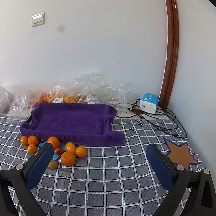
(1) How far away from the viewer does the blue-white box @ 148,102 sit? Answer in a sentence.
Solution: The blue-white box @ 148,102 lies at roughly 51.4 cm from the camera.
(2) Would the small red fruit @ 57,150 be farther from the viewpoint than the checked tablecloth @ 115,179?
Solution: yes
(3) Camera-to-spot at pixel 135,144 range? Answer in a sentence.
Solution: The z-distance from the camera to the spot at pixel 135,144 is 33.9 cm.
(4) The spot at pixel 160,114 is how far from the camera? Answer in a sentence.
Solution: The estimated depth of the spot at pixel 160,114 from the camera is 52.7 cm.
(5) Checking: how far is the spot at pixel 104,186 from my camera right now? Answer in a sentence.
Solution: The z-distance from the camera to the spot at pixel 104,186 is 21.3 cm.
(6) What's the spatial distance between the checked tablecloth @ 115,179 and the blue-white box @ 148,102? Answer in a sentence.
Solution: A straight line from the checked tablecloth @ 115,179 to the blue-white box @ 148,102 would be 39.5 cm long.
